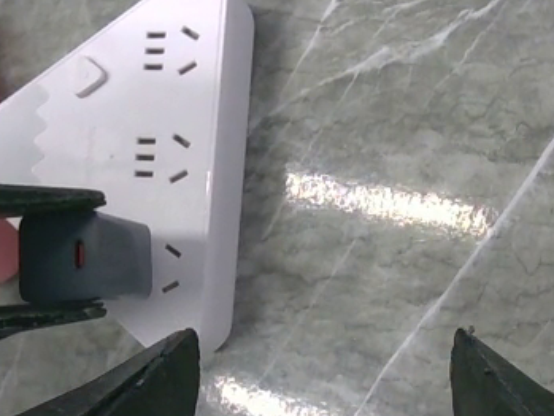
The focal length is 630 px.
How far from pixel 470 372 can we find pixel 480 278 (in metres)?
0.105

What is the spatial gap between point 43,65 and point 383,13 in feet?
0.586

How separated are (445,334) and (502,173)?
6.1cm

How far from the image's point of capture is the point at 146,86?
251mm

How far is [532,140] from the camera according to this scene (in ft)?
0.703

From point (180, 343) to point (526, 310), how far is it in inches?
5.02

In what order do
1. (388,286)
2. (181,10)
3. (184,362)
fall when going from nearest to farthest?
(184,362) < (388,286) < (181,10)

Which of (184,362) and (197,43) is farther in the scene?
(197,43)

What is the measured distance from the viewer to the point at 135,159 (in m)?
0.247

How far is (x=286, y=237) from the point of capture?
25.4 centimetres

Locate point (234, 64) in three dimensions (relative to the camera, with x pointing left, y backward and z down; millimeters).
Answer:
(16, -250, -55)

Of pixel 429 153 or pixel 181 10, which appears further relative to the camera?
pixel 181 10

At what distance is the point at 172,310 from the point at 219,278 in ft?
0.071

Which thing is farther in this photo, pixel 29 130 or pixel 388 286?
pixel 29 130

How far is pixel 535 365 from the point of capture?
7.91 inches

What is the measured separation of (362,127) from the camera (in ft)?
0.806

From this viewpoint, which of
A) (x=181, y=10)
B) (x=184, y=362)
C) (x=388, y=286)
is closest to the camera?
(x=184, y=362)

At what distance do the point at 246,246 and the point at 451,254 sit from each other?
0.281 ft

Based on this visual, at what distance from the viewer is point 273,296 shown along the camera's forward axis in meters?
0.252

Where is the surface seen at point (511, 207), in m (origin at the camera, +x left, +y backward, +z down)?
(-0.083, -0.214, 0.000)

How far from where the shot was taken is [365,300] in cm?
23.4

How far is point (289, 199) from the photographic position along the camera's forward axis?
25.6 centimetres

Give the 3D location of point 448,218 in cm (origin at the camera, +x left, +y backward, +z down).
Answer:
(-6.2, -22.4, 0.4)
